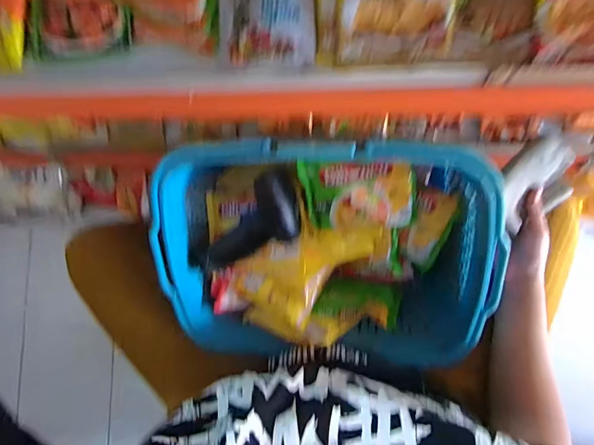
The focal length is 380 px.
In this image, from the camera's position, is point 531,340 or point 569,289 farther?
point 569,289

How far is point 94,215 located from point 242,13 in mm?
918

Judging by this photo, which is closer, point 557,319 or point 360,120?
point 360,120

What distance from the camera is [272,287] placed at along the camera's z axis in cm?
52.6

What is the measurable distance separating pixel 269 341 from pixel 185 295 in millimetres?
132

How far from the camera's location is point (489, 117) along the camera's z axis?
54.8cm

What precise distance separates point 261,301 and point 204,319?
8.3 centimetres

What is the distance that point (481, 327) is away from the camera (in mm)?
432

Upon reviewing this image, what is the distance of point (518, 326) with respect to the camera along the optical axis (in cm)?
45.4

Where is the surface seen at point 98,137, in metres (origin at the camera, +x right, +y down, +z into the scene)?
(-0.344, -0.147, 0.692)

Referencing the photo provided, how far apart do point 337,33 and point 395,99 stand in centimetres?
25.6

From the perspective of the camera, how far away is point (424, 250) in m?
0.502

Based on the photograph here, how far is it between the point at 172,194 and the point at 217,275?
13.8 centimetres

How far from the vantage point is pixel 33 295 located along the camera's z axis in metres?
1.282

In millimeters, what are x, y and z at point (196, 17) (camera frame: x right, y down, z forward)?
(-95, -196, 374)

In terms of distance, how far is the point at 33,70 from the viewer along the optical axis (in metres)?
0.411

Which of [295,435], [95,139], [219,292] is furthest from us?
[95,139]

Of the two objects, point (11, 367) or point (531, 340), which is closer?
point (531, 340)

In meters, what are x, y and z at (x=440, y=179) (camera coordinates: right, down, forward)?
(0.215, -0.064, 0.555)

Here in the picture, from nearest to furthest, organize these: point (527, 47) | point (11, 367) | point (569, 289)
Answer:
1. point (527, 47)
2. point (569, 289)
3. point (11, 367)

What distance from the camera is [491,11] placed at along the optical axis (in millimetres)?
317

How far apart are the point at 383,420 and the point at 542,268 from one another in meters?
0.315

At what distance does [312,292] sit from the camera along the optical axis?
512mm
